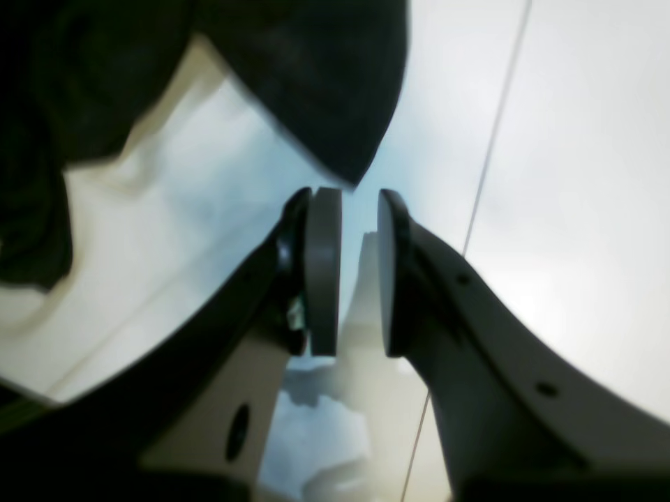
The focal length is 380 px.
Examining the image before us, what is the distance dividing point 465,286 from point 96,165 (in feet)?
0.802

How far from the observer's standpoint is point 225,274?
0.224m

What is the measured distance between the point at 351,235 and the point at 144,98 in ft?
0.449

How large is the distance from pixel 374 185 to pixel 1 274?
245 millimetres

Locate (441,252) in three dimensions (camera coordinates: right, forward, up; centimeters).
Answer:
(2.5, 8.8, 0.0)

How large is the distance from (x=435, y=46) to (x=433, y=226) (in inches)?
3.27

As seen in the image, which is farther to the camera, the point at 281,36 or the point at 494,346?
the point at 281,36

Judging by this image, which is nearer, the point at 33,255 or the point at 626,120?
the point at 626,120

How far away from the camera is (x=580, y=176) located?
0.163 metres

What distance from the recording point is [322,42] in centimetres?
18.3

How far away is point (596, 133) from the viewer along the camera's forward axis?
15.8 centimetres

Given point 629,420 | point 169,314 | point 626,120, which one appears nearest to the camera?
point 629,420

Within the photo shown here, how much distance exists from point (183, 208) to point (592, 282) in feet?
0.710

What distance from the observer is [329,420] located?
0.217 m

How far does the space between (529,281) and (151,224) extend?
0.211 meters

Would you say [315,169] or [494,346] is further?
[315,169]

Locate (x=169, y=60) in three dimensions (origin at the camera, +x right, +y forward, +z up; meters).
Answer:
(-0.087, 0.207, 0.101)

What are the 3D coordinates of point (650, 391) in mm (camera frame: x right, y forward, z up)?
(144, 166, -64)

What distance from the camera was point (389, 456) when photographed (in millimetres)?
210

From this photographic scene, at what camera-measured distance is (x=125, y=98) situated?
0.212 metres

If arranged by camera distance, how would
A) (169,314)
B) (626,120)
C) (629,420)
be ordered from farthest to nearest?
(169,314)
(626,120)
(629,420)

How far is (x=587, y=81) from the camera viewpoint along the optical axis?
157mm

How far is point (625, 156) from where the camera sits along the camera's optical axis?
156 millimetres
